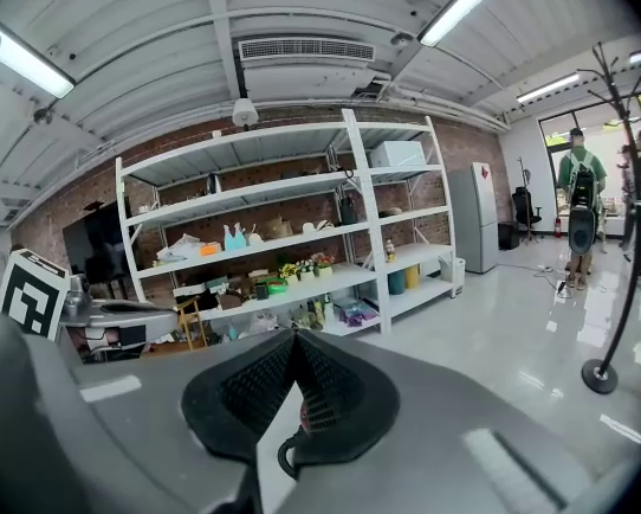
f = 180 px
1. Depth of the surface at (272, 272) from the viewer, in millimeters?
1714 mm
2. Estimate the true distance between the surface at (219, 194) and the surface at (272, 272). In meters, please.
0.907 m
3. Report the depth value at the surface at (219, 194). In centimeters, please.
105.0 cm
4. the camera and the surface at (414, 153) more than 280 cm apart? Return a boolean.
False
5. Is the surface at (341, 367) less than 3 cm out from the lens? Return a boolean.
False
